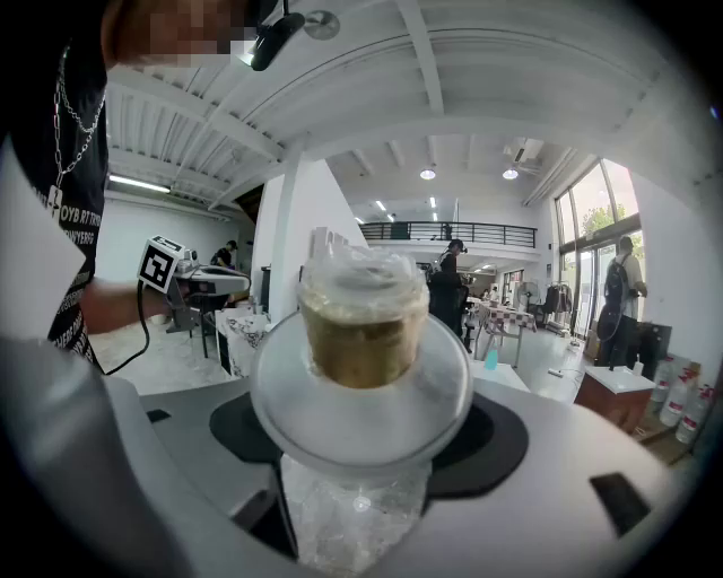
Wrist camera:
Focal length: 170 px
Check if the surface at (496, 155) is closer to camera than the surface at (376, 176).
Answer: Yes
The surface at (414, 156) is how far from the surface at (215, 210)?
Answer: Roughly 6.99 metres in a straight line.
What distance separates the surface at (238, 185) from the camera?
Answer: Maybe 2.30 metres.
Say whether the surface at (462, 183) sits closer to the lens than the surface at (215, 210) does.
Answer: No
Give me the range from the camera to the surface at (398, 132).
Answer: The depth is 1.26 metres.
